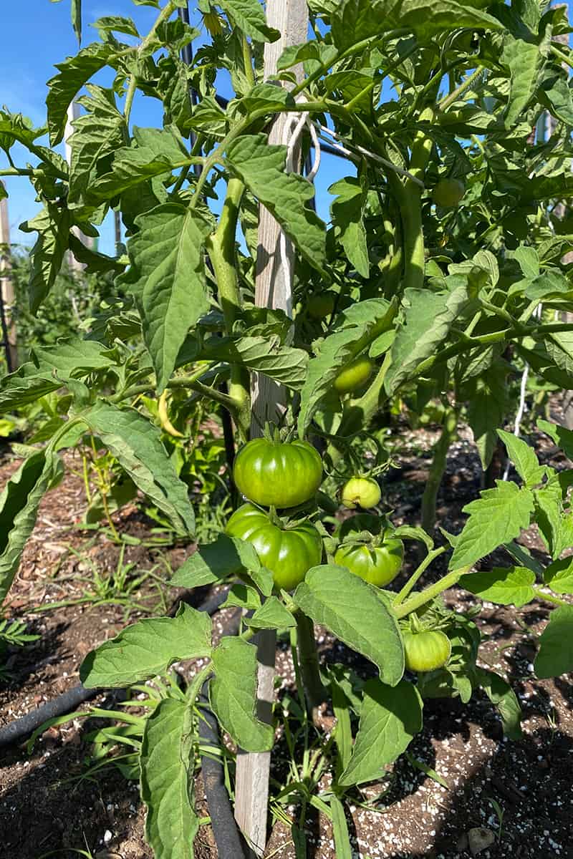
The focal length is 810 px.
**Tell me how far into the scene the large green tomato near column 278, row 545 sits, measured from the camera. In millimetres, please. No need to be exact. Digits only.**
578

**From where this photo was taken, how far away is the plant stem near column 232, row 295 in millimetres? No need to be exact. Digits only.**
614

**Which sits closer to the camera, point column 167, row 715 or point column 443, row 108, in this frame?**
point column 167, row 715

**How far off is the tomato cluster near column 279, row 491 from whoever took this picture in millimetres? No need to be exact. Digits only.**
593

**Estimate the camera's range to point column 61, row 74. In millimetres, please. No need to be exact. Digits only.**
544

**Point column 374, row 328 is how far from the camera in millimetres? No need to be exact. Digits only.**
587

